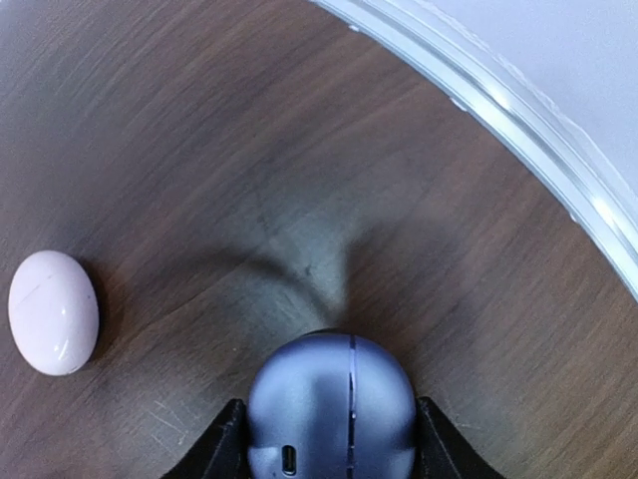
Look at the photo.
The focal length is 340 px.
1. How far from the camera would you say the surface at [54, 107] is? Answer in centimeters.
13.3 cm
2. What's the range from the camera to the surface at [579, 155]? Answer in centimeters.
13.8 cm
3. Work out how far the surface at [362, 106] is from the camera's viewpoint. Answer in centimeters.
11.2 cm
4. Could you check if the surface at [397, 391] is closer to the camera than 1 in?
no
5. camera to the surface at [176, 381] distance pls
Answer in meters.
0.104 m
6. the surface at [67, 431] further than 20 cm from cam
no
